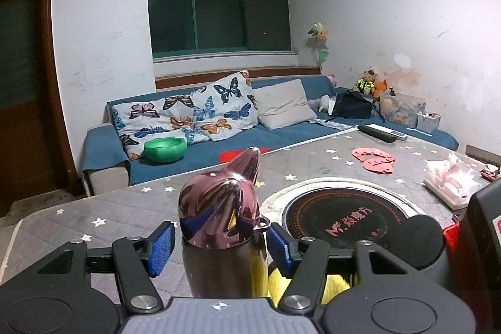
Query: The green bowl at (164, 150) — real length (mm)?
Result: I'd put the green bowl at (164, 150) at 265 millimetres.
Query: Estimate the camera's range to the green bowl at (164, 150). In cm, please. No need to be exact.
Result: Estimated at 143 centimetres.
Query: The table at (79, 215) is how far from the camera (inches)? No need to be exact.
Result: Looks like 18 inches.
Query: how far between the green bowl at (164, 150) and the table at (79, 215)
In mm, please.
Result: roughly 990 millimetres
